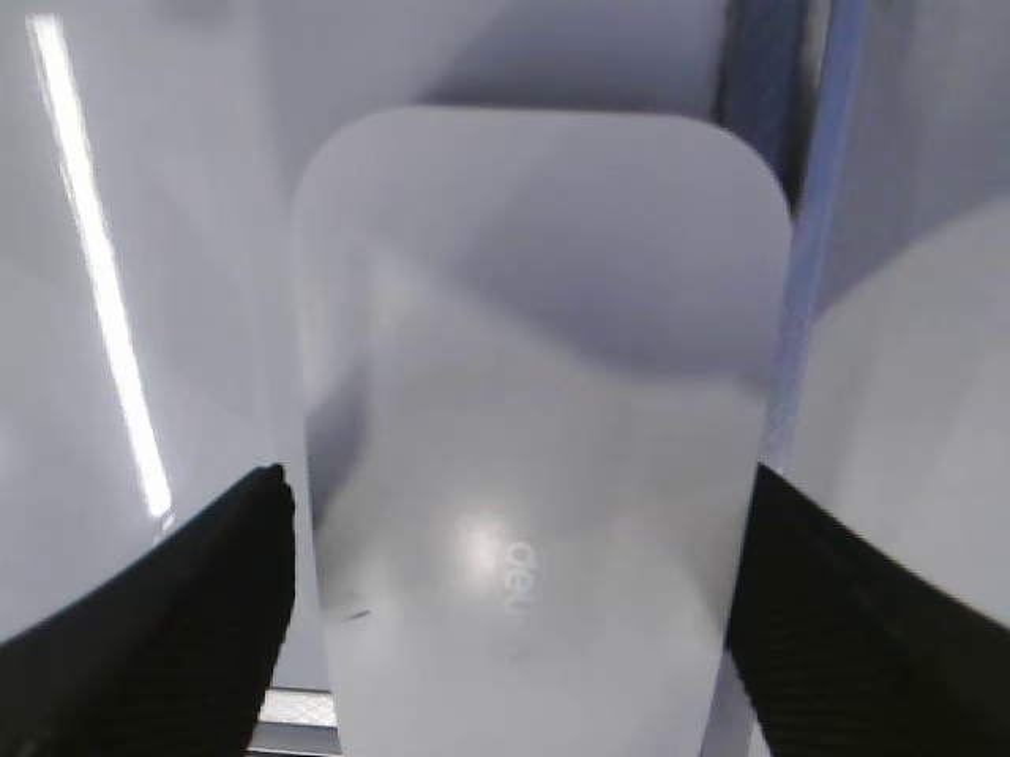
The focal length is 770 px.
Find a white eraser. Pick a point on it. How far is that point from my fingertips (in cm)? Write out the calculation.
Where the fingertips would meet: pixel (501, 512), depth ≈ 12.1 cm
White eraser: pixel (537, 412), depth ≈ 10.3 cm
Ahead = object depth - fingertip depth = 10.3 - 12.1 = -1.8 cm
Right of the fingertips ≈ 0.5 cm
Down from the fingertips ≈ -1.7 cm
Total distance = √(ahead² + right² + down²) = √((-1.8)² + 0.5² + (-1.7)²) = 2.5 cm
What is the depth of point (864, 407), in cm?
14.4
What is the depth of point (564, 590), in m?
0.12
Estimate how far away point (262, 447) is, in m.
0.16
